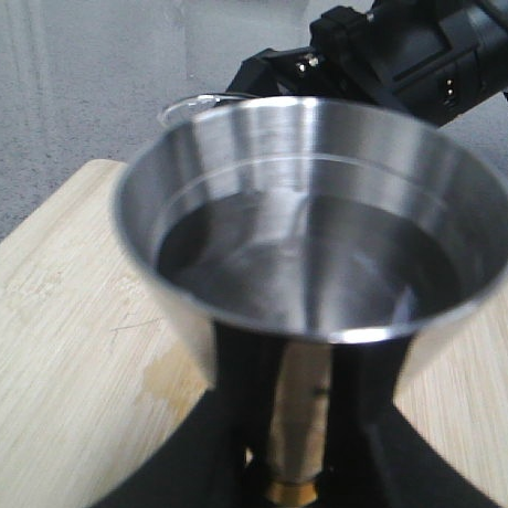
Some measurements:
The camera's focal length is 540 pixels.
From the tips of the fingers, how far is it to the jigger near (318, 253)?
0.043 meters
